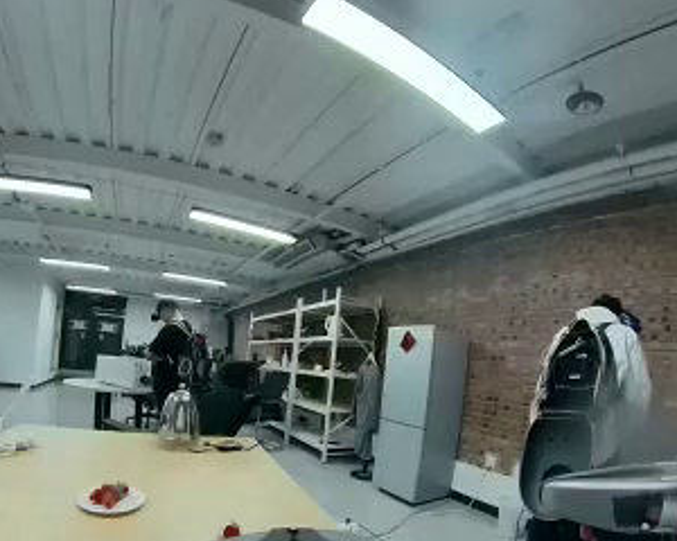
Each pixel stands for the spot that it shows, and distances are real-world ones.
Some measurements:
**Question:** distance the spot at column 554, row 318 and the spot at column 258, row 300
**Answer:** 13.8 ft

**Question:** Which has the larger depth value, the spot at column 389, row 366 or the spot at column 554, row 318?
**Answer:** the spot at column 389, row 366

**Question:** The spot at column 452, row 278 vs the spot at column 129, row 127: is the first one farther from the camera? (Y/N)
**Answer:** Y

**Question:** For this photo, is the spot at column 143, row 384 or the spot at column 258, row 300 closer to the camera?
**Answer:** the spot at column 143, row 384

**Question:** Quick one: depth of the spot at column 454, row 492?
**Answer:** 8.4 ft

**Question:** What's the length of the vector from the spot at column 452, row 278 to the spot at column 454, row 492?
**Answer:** 6.6 ft

